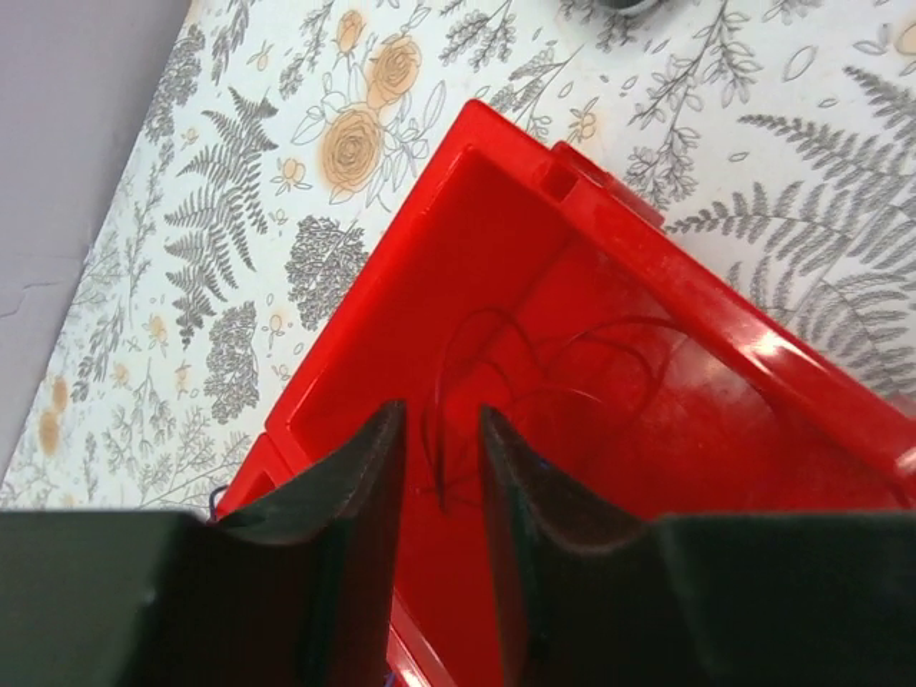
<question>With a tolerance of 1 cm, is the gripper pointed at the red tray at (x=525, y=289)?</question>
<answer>No.</answer>
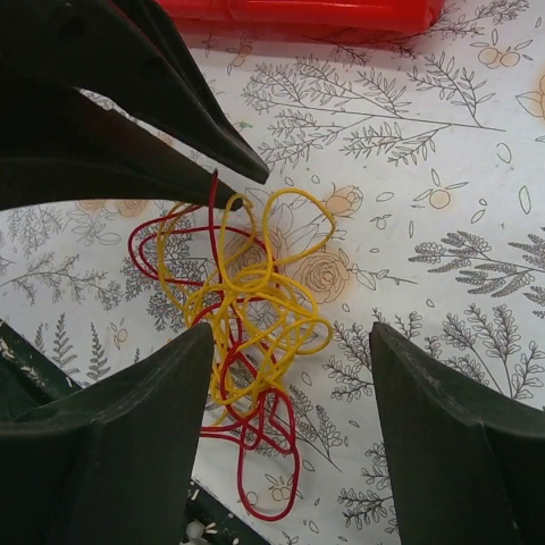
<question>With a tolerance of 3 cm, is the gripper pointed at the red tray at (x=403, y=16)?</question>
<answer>No.</answer>
